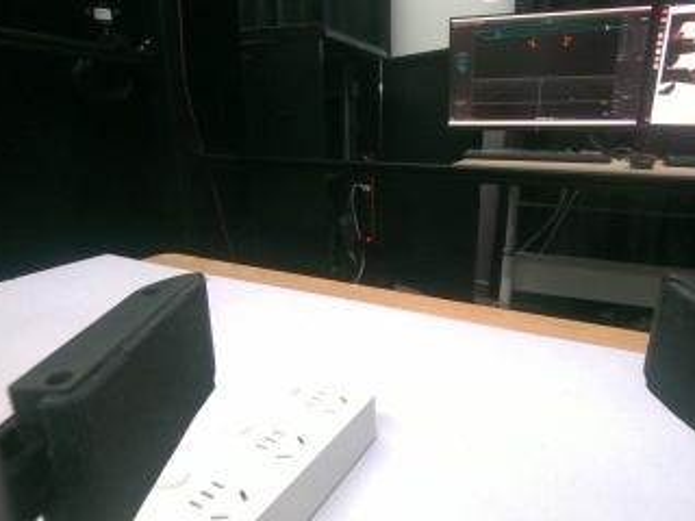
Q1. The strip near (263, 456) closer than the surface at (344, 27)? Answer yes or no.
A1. Yes

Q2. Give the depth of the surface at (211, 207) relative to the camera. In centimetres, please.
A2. About 167.7 centimetres from the camera.

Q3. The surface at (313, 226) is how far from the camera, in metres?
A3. That's 1.783 metres.

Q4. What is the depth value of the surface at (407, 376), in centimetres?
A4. Close to 36.4 centimetres.

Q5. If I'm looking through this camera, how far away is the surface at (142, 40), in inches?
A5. 57.1 inches, roughly.

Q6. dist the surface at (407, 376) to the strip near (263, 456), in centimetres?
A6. Approximately 15.5 centimetres.

